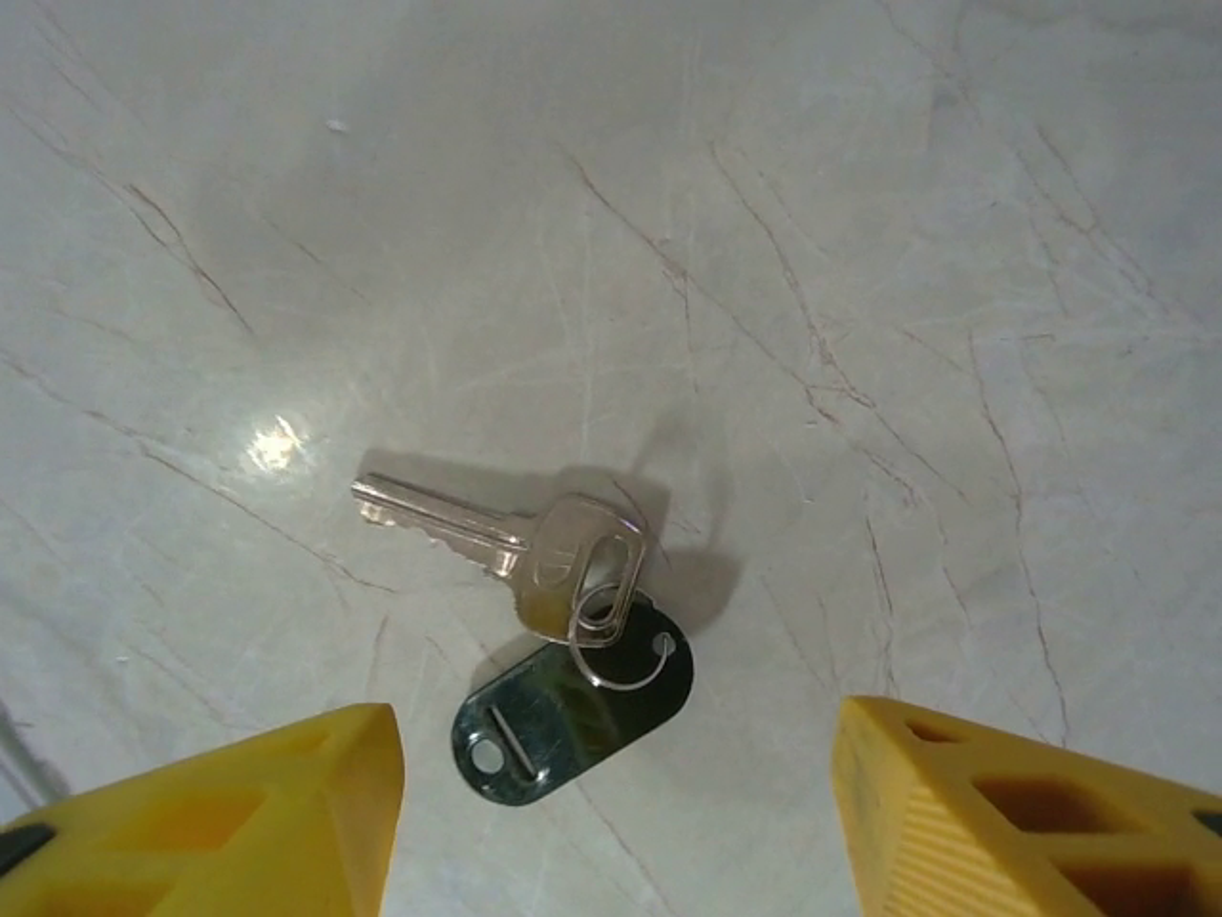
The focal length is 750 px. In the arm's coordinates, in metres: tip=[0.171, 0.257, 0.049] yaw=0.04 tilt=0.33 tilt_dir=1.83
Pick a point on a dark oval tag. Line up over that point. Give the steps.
Dark oval tag: at (566, 711)
Going straight down, the gripper lands at: (628, 640)
Error right in the image ~ -0.011 m
Error up in the image ~ -0.014 m
Image right, in the arm's axes = (cos(yaw), sin(yaw)) = (cos(0.04), sin(0.04)) = (0.999, 0.040)
Image up, in the arm's axes = (-sin(yaw), cos(yaw)) = (-0.040, 0.999)
Move = error right * image right + error up * image up = -0.011 * (0.999, 0.040) + (-0.014) * (-0.040, 0.999) = (-0.010, -0.014) m
Target = tip + move = (0.171, 0.257) + (-0.010, -0.014) = (0.161, 0.243) m
Distance to move = sqrt((-0.010)**2 + (-0.014)**2) = 0.017 m
Lined up before moving (within 0.02 m)? 0.017 < 0.02, so yes
